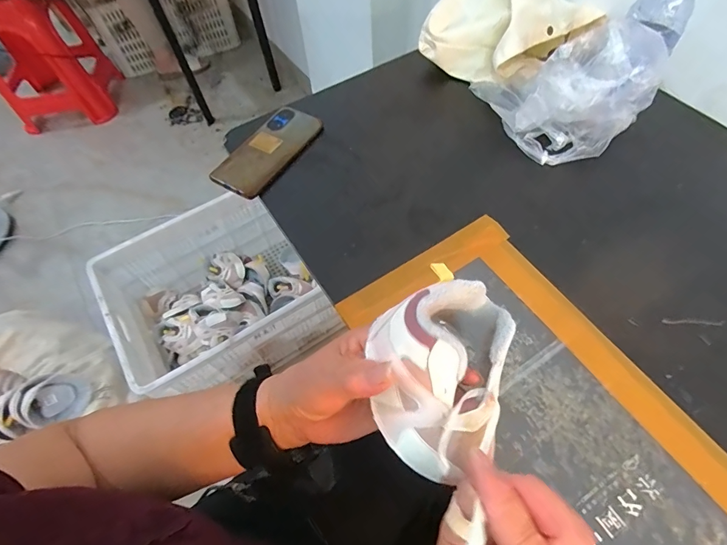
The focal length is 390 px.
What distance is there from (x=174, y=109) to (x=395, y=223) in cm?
168.1

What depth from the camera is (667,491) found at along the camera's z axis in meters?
0.321

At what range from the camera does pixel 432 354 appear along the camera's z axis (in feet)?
0.758

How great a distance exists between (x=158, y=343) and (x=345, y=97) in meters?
0.852

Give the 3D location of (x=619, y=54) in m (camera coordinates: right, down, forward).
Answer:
(0.272, -0.230, 0.415)

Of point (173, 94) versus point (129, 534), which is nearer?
point (129, 534)

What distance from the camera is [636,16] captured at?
0.466 meters

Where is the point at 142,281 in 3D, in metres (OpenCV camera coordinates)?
(-0.640, 0.029, 1.162)

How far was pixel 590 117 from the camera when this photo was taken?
20.33 inches

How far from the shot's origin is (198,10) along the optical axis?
1.830 meters

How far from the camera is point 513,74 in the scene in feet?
1.944

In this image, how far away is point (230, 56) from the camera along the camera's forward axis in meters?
2.020

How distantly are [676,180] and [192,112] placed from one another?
181.7 centimetres

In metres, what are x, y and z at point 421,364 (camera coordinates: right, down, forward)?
(0.035, 0.055, 0.235)

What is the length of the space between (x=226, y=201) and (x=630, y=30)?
959mm

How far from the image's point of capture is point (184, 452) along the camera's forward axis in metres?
0.310

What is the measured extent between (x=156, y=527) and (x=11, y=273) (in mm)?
1636

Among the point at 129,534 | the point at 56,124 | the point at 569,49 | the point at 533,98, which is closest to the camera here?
the point at 129,534

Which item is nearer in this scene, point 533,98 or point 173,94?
point 533,98

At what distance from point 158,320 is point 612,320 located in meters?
1.119

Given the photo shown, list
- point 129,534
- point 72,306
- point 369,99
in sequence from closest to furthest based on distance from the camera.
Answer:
1. point 129,534
2. point 369,99
3. point 72,306

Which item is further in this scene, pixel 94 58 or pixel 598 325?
pixel 94 58

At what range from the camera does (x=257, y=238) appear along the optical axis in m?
1.292
